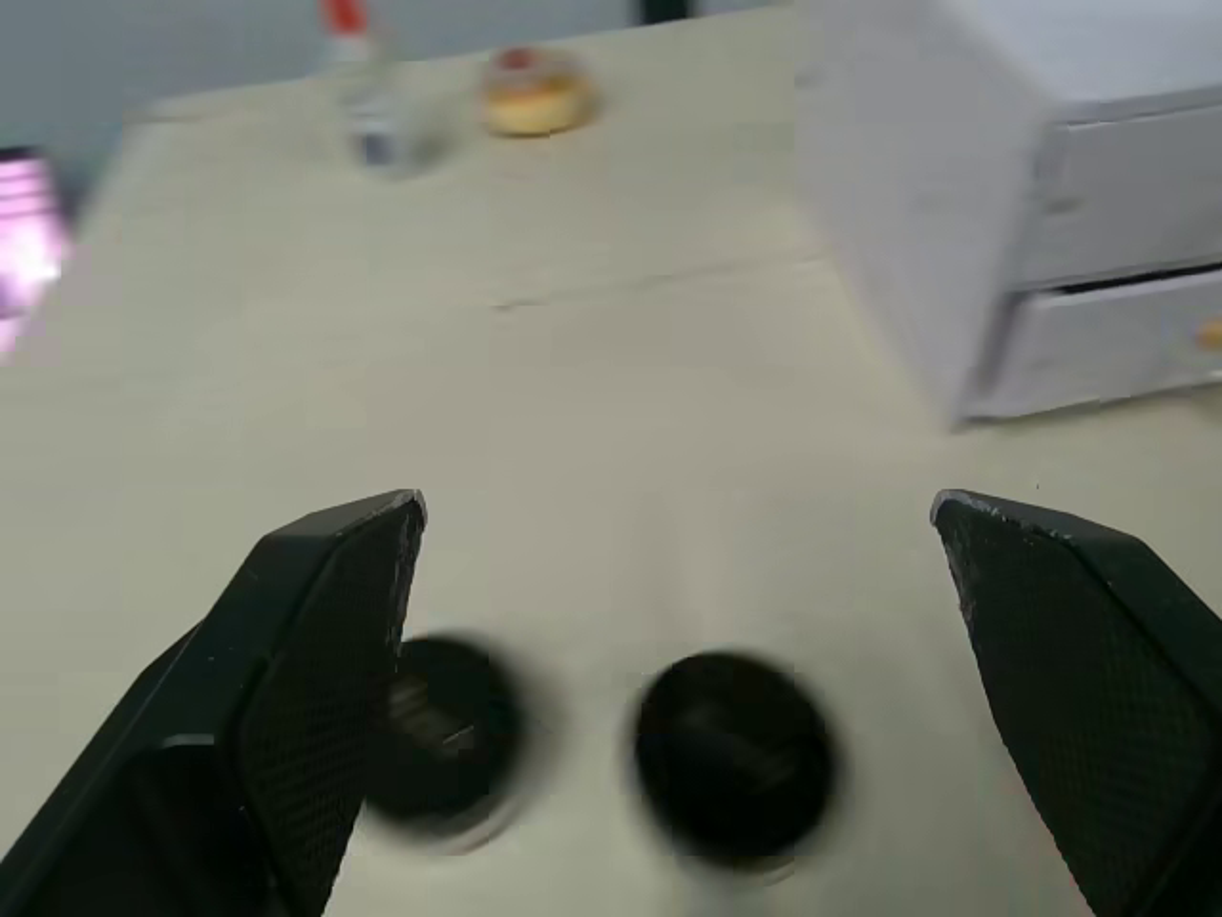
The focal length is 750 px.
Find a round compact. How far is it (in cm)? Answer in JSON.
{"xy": [732, 749], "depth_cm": 17.9}
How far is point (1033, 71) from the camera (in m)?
0.201
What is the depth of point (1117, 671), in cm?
6.5
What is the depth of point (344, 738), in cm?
7.2
